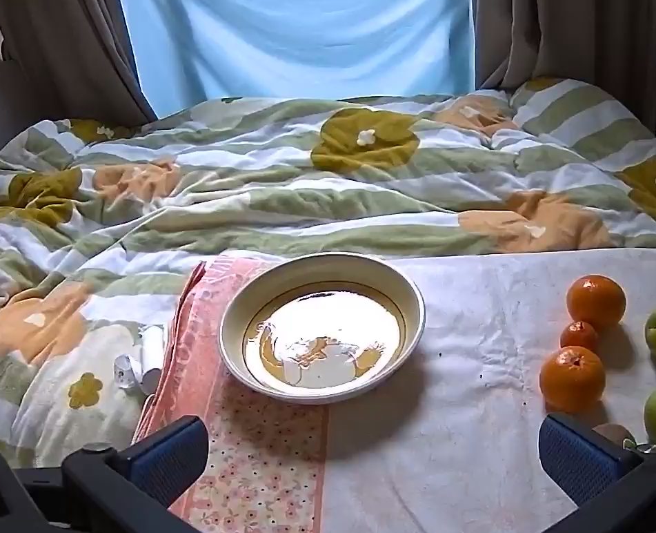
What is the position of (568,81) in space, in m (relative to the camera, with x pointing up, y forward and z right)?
(0.506, 1.200, 0.625)

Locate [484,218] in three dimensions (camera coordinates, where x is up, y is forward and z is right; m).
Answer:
(0.090, 0.914, 0.286)

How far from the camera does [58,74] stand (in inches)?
58.44

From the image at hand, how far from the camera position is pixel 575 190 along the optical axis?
0.933 meters

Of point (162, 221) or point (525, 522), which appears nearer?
point (525, 522)

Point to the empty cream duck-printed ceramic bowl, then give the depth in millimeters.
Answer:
[321,325], 513 millimeters

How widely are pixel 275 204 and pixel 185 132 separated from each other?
22.35 inches

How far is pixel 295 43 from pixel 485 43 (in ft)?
2.023

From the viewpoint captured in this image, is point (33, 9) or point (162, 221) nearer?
point (162, 221)

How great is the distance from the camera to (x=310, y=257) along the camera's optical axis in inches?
21.92

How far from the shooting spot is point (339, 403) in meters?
0.440

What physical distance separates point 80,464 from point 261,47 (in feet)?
5.640

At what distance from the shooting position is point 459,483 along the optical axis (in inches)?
14.21

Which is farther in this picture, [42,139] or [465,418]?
[42,139]

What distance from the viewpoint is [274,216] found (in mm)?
1035

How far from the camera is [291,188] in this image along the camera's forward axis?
1074 millimetres

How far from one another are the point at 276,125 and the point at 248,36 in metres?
0.505

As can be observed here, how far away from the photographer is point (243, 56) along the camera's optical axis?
163.1 centimetres
